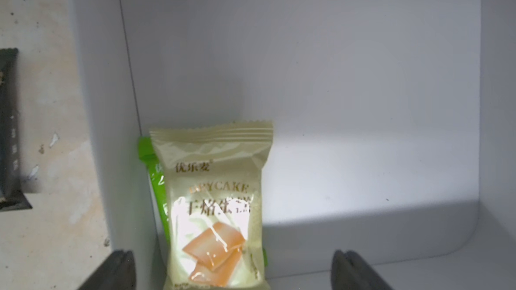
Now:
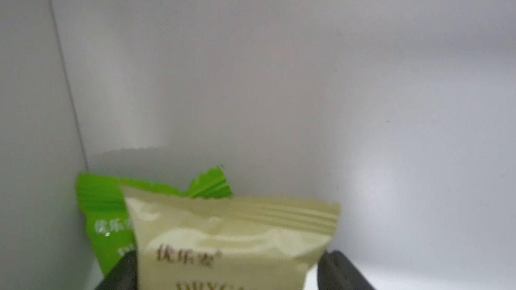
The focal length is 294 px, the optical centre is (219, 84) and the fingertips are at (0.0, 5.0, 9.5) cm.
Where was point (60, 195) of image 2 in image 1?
[130, 157]
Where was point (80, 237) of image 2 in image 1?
[145, 182]
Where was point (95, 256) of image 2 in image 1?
[153, 192]
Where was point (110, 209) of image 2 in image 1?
[154, 158]
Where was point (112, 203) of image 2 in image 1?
[154, 154]
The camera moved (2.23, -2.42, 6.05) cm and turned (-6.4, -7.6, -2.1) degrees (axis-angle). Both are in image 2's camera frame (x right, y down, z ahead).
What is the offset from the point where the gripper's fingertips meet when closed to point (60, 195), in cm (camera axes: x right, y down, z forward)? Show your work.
Match in image 1: (130, 157)
Lens distortion: small
With the camera's turn undone = (130, 157) rotated by (6.4, 7.6, 2.1) degrees = (171, 119)
Shift in x = 171 - 60 = 111 px
Pixels from centre = 171 - 219 = -48 px
Depth = (focal length * move right - pixels from centre * move ahead) / shift = (294 * 2.23 - (-48) * 6.05) / 111 = (655.62 - (-290.4)) / 111 = 946.02 / 111 = 8.5 cm
Right of the camera ≈ -4.6 cm
Down from the camera ≈ 3.0 cm
Offset = (right, down, depth) - fingertips = (-4.6, 3.0, 8.5) - (0.0, 5.0, 9.5) = (-4.6, -2.0, -1.0) cm
If I closed now, would that point be between the fingertips? no
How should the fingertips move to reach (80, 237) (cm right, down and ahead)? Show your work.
Match in image 1: (145, 182)
Lens distortion: small
With the camera's turn undone = (145, 182) rotated by (6.4, 7.6, 2.1) degrees = (184, 143)
Shift in x = 184 - 80 = 104 px
Pixels from centre = 184 - 219 = -35 px
Depth = (focal length * move right - pixels from centre * move ahead) / shift = (294 * 2.23 - (-35) * 6.05) / 104 = (655.62 - (-211.75)) / 104 = 867.37 / 104 = 8.3 cm
Right of the camera ≈ -4.0 cm
Down from the camera ≈ 4.1 cm
Offset = (right, down, depth) - fingertips = (-4.0, 4.1, 8.3) - (0.0, 5.0, 9.5) = (-4.0, -0.9, -1.2) cm
If I closed now, would that point be between the fingertips? maybe
